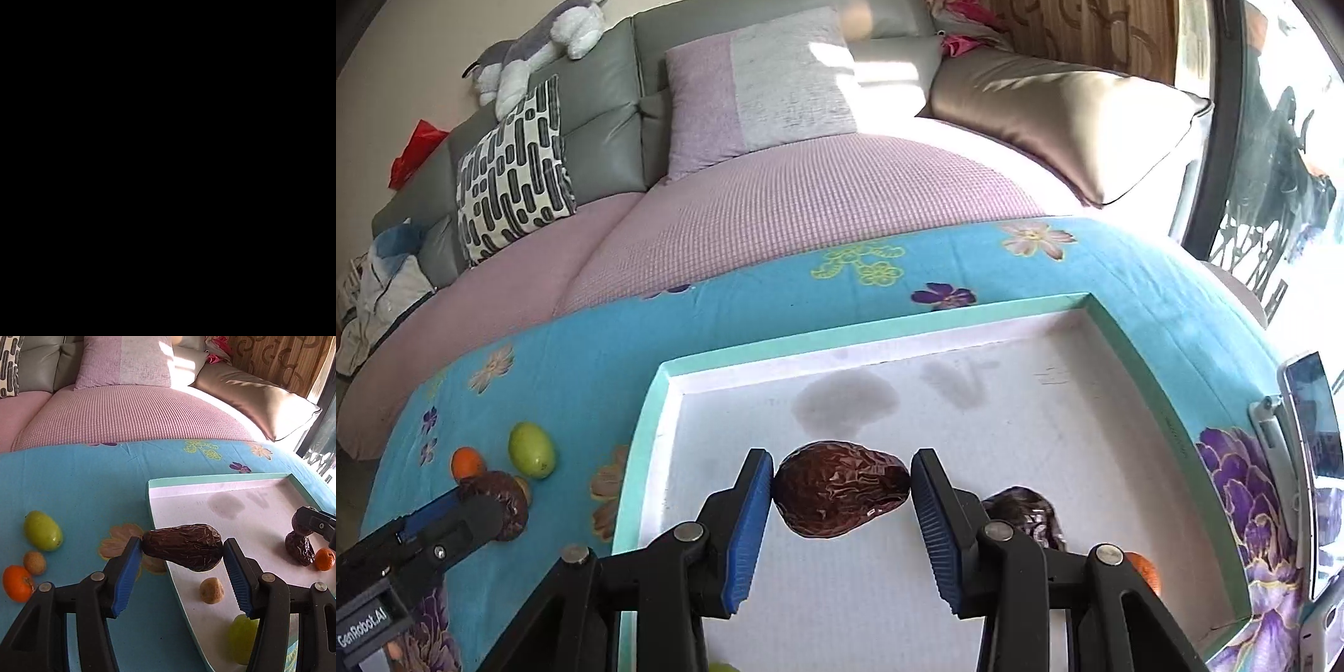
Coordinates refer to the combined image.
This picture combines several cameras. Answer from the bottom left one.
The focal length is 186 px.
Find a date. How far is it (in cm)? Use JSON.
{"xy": [183, 546], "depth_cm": 11.4}
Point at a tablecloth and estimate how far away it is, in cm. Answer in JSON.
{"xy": [72, 487], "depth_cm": 22.4}
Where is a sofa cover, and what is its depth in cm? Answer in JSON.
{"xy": [129, 418], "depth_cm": 40.0}
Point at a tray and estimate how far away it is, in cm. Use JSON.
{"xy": [238, 480], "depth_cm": 28.5}
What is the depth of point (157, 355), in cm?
58.6
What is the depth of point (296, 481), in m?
0.325
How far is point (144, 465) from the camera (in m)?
0.290
